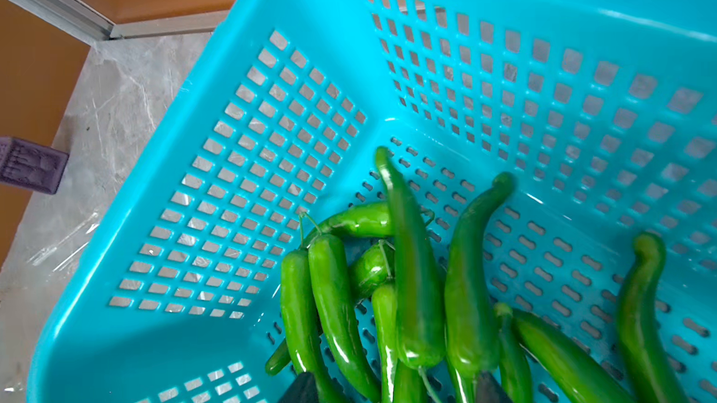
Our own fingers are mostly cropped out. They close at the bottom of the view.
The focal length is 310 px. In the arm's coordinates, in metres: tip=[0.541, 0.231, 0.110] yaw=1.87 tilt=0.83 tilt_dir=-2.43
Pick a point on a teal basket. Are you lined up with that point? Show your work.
Teal basket: pixel (153, 229)
Going straight down, the gripper lands at: (430, 370)
Gap right in the image ≈ -0.146 m
Gap up in the image ≈ 0.060 m
Image right, in the arm's axes = (cos(yaw), sin(yaw)) = (cos(1.87), sin(1.87)) = (-0.295, 0.956)
Image up, in the arm's axes = (-sin(yaw), cos(yaw)) = (-0.956, -0.295)
Move = gap right × image right + gap up × image up = -0.146 × (-0.295, 0.956) + 0.060 × (-0.956, -0.295) = (-0.014, -0.157) m
New position = tip + move = (0.541, 0.231) + (-0.014, -0.157) = (0.527, 0.074) m
Distance to move = √((-0.014)² + (-0.157)²) = 0.158 m
Lined up (within 0.02 m)? 0.158 ≥ 0.02, so no
